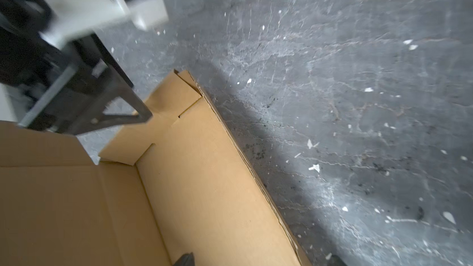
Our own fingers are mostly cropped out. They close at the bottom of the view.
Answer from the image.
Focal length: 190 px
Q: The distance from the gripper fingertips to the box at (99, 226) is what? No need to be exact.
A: Estimated at 21 centimetres.
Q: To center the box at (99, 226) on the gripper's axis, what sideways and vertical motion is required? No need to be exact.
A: It's 17 centimetres left and 7 centimetres down in the gripper's frame.
